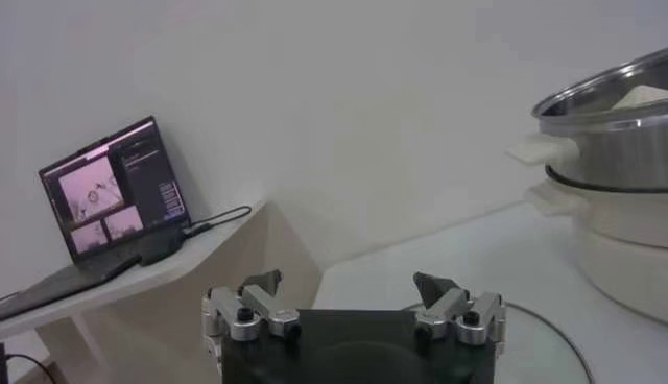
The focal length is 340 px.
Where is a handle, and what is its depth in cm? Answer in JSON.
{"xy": [544, 148], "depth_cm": 34.3}
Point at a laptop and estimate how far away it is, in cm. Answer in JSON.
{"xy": [112, 190], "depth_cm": 83.0}
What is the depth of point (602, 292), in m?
0.396
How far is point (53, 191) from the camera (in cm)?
87.4
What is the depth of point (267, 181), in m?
0.781
